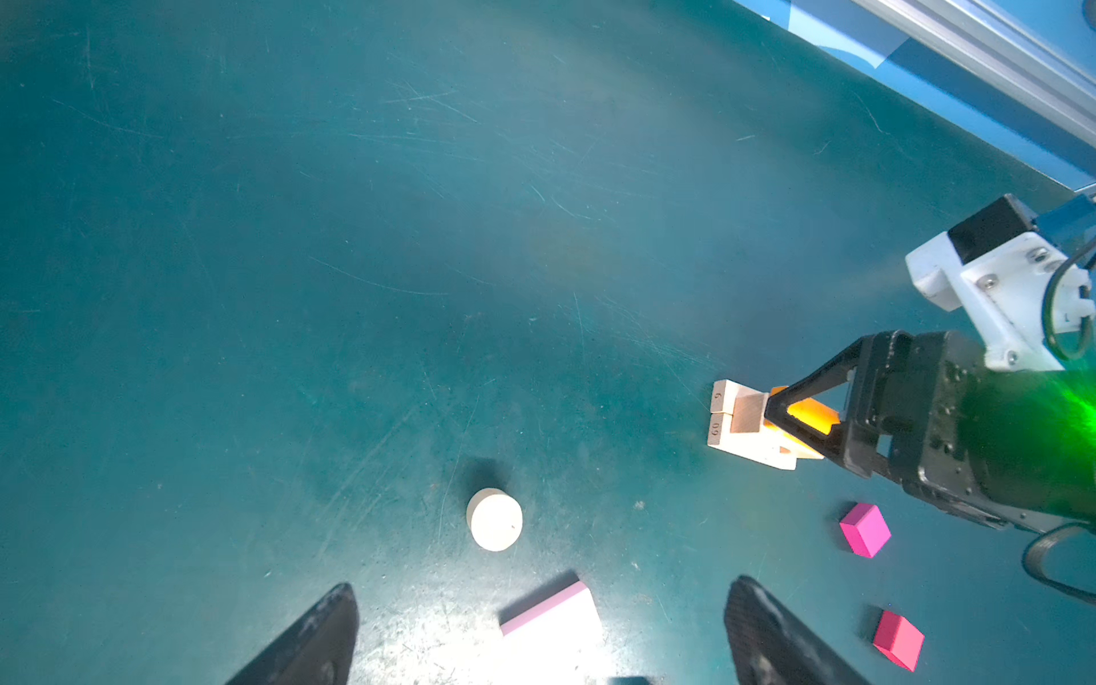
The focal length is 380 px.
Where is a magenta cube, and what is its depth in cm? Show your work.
Pixel: (865, 529)
Edges: (847, 540), (883, 520)
Span in pixels = √((883 − 847)² + (540 − 520)²) = 41 px
Real span ≈ 3.5 cm
Distance = focal length × real span / span in pixels = 380 × 3.5 / 41 = 32.4 cm
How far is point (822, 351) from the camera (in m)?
0.349
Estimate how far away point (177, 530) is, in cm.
20.2
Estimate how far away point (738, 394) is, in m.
0.296
